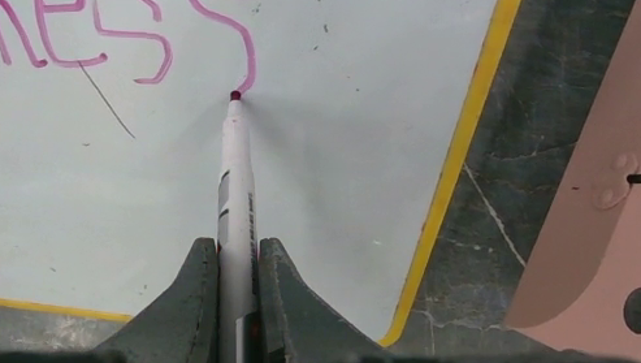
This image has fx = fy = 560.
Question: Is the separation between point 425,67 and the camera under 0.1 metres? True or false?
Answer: false

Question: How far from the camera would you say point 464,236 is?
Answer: approx. 31 centimetres

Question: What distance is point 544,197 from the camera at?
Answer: approx. 32 centimetres

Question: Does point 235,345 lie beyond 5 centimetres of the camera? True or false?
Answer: true

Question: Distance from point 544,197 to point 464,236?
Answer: approx. 5 centimetres

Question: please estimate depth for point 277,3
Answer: approx. 15 centimetres

